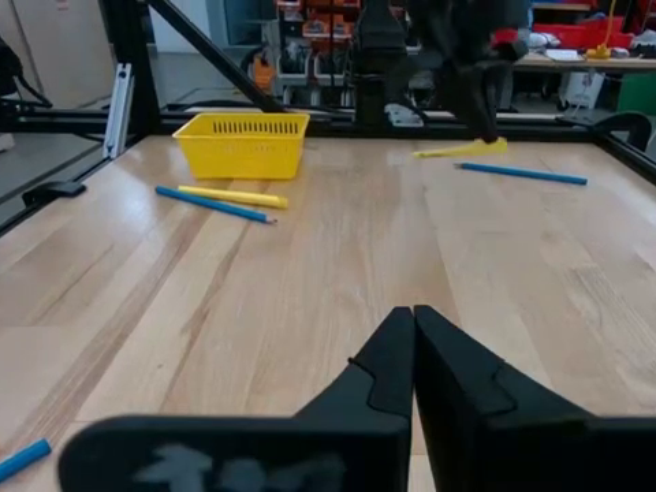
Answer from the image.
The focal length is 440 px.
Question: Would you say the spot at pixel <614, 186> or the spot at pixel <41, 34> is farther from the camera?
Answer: the spot at pixel <41, 34>

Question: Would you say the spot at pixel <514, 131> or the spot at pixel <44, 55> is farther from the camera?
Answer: the spot at pixel <44, 55>

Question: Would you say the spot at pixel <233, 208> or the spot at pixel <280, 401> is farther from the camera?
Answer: the spot at pixel <233, 208>

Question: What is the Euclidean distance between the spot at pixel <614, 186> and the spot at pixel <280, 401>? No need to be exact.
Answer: 50 cm

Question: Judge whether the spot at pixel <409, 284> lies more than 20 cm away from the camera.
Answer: yes

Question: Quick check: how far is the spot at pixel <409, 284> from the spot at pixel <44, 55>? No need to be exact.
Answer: 406 cm

